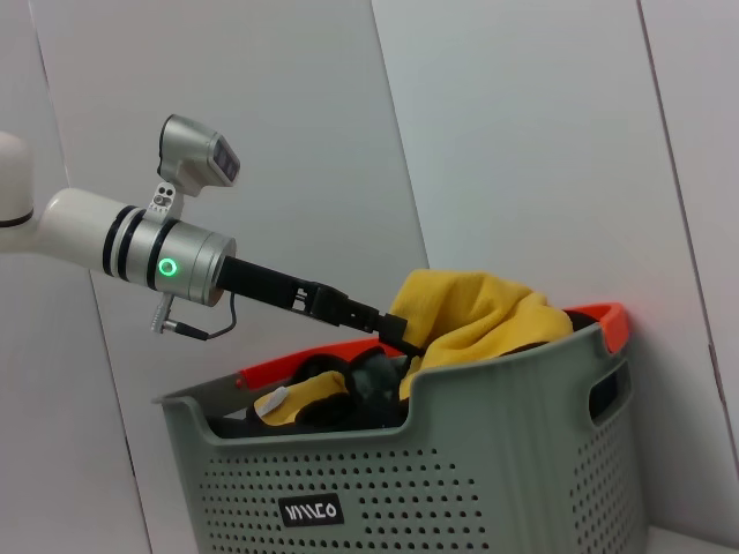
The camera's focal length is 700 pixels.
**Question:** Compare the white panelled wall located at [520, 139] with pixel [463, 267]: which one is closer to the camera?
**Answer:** The white panelled wall located at [520, 139]

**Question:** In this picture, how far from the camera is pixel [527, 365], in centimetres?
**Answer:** Around 42.7 centimetres

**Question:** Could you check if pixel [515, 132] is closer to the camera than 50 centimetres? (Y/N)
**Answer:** N

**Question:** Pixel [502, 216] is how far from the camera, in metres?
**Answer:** Around 0.729 metres

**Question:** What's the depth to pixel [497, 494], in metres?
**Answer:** Around 0.431 metres

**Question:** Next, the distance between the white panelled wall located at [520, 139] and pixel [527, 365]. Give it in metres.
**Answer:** Around 0.326 metres

